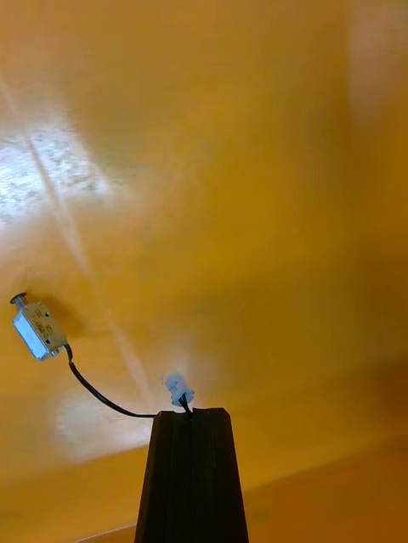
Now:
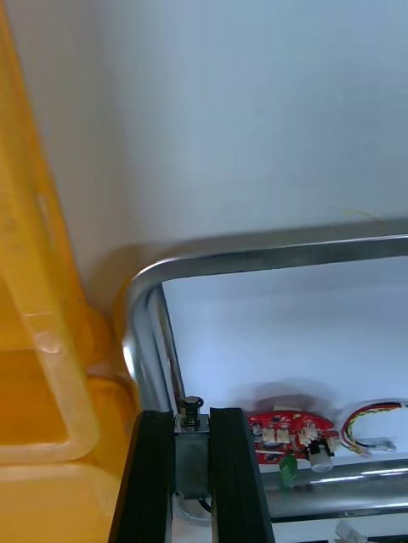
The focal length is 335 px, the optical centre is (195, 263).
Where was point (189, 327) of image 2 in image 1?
out of view
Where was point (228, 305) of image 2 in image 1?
out of view
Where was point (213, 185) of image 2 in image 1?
out of view
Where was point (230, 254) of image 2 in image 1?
out of view
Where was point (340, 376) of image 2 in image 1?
out of view
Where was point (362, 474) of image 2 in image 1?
out of view
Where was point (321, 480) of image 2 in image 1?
out of view
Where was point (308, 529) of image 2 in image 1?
out of view
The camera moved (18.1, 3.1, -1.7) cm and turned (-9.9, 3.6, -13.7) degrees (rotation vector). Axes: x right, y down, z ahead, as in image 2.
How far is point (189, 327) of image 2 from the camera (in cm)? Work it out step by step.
Same point in image 1: out of view, so can't triangulate
Depth by eye ≈ 21.3 cm
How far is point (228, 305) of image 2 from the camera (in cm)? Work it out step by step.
Same point in image 1: out of view, so can't triangulate
Depth by eye ≈ 20.5 cm
